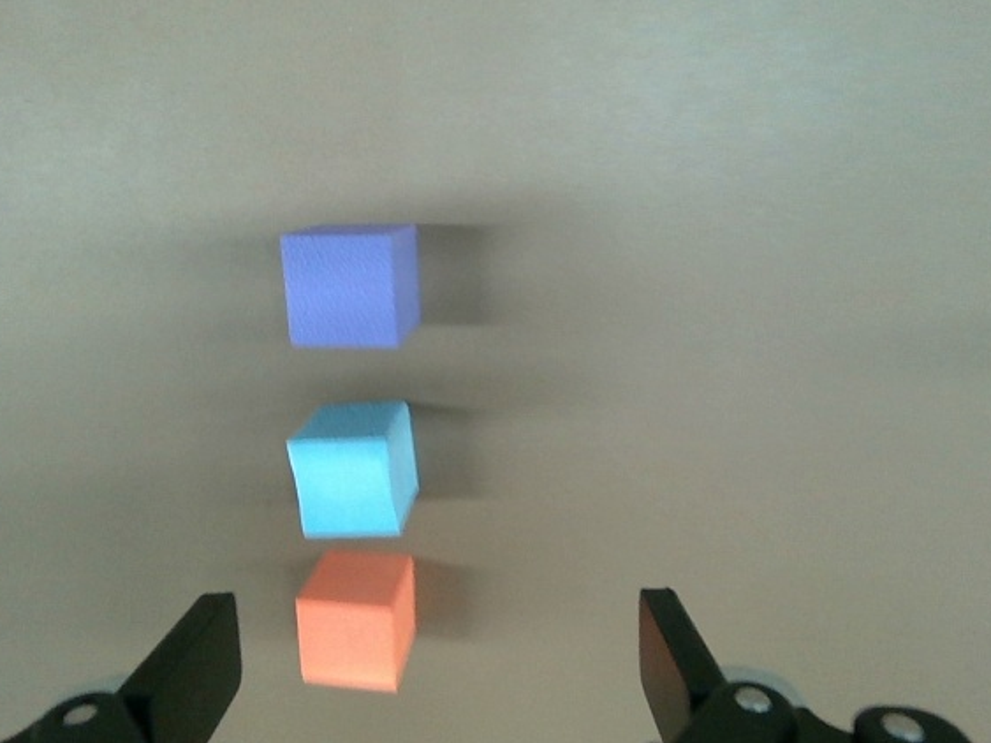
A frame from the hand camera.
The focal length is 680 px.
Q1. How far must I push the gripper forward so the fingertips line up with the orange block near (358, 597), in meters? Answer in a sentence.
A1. The along-axis distance from the fingertips to the orange block near (358, 597) works out to 0.255 meters.

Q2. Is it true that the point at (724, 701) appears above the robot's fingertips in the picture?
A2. No.

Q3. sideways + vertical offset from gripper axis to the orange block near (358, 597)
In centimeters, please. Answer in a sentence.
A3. To center the orange block near (358, 597) on the tool axis, the gripper moves 6.7 centimeters left and 12.5 centimeters down.

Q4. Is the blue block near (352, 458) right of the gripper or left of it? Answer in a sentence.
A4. With respect to the fingers, the blue block near (352, 458) is located on the left.

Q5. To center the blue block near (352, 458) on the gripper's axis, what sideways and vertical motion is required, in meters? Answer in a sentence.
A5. To center the blue block near (352, 458) on the tool axis, the gripper moves 0.062 meters left and 0.025 meters down.

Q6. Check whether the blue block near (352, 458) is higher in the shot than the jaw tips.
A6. Yes.

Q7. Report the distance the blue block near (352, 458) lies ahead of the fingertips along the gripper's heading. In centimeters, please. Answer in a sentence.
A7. The approach-axis offset between the TCP and the blue block near (352, 458) is 22.4 centimeters.

